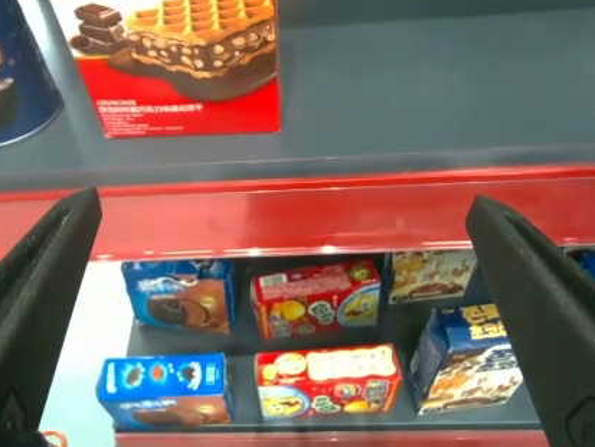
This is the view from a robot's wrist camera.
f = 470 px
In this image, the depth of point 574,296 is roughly 9.5 centimetres.
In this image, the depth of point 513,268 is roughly 10.7 centimetres.
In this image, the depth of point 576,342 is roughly 8.7 centimetres.
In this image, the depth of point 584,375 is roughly 8.4 centimetres.
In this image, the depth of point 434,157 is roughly 20.4 centimetres.
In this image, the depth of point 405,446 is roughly 47.3 centimetres.
